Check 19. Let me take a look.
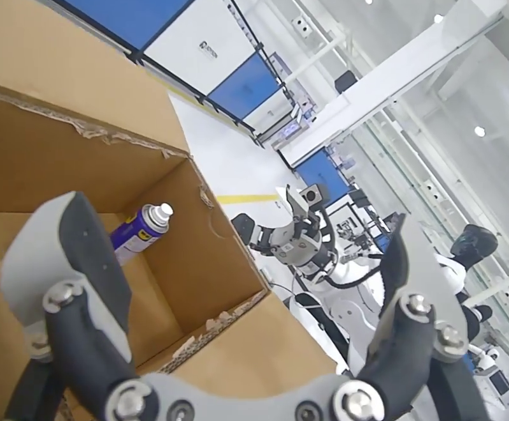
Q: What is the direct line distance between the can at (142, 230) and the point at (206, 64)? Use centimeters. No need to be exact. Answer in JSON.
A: {"value_cm": 367}
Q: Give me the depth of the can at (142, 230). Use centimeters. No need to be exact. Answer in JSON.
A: {"value_cm": 35}
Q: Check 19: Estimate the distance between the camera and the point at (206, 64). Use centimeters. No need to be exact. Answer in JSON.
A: {"value_cm": 354}
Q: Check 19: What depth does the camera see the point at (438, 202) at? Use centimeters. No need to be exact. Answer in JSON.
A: {"value_cm": 712}
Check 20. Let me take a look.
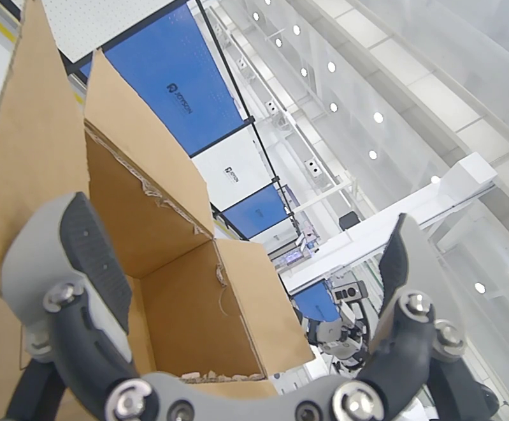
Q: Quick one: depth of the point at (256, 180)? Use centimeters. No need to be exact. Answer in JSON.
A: {"value_cm": 421}
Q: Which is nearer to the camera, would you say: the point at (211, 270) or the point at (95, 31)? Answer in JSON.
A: {"value": "point at (211, 270)"}
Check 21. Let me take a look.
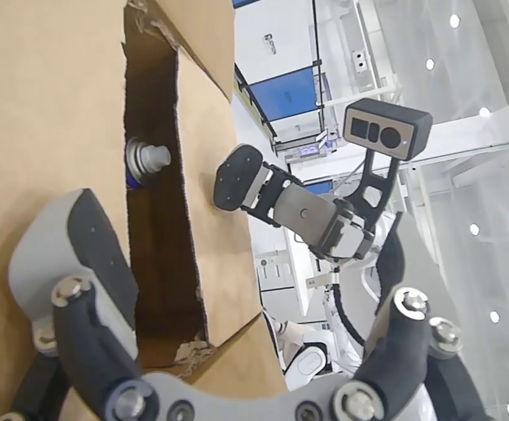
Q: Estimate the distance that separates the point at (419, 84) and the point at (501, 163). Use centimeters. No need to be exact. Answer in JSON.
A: {"value_cm": 228}
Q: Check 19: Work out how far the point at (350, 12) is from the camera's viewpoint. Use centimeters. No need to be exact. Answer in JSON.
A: {"value_cm": 660}
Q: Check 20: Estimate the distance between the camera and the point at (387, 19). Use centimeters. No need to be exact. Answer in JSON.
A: {"value_cm": 652}
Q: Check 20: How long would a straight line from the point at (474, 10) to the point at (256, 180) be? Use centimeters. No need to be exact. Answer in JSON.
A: {"value_cm": 470}
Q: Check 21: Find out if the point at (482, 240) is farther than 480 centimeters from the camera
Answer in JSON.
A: {"value": true}
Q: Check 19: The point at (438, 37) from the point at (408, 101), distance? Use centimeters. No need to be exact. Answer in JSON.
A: {"value_cm": 195}
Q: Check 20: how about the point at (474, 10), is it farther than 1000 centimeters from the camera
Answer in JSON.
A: {"value": false}
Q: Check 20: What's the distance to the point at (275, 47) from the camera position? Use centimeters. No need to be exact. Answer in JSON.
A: {"value_cm": 918}
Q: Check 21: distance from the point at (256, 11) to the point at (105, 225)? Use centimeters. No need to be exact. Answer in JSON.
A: {"value_cm": 329}
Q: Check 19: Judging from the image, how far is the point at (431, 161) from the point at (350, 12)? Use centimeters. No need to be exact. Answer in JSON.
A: {"value_cm": 386}
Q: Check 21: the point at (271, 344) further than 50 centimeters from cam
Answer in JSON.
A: {"value": false}
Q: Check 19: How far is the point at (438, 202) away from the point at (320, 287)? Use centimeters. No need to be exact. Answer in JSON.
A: {"value_cm": 786}
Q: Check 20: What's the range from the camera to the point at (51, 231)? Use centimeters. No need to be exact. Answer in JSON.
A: {"value_cm": 8}
